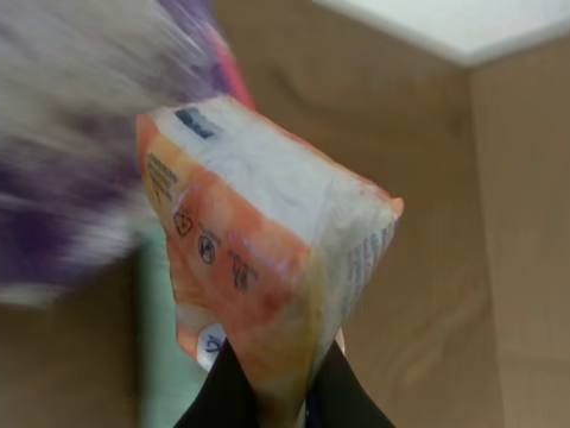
The front-to-back separation from the point at x=90, y=370 back to the point at x=492, y=376 is 15 inches.
The point at x=409, y=35 is more remote from the camera than the point at x=49, y=363 by 11 inches.
The point at x=450, y=119 sits 20 inches from the camera.
distance from the point at x=49, y=363 to the point at x=450, y=119 is roughly 20 inches
The image puts the point at x=67, y=338 at a depth of 7 inches.
Along the camera's viewing axis, the point at x=103, y=354 is 7 inches out.
